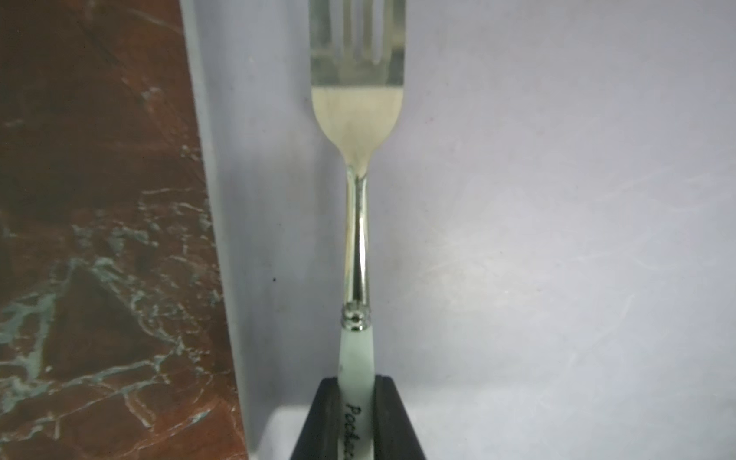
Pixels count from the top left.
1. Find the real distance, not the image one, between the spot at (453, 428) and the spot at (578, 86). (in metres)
0.118 metres
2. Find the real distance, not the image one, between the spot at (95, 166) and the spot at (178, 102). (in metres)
0.033 metres
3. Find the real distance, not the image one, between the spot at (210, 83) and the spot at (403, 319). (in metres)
0.093 metres
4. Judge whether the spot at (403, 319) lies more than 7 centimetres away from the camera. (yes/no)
Yes
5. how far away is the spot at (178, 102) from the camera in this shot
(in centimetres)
8.4 centimetres
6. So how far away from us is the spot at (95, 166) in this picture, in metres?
0.087 metres
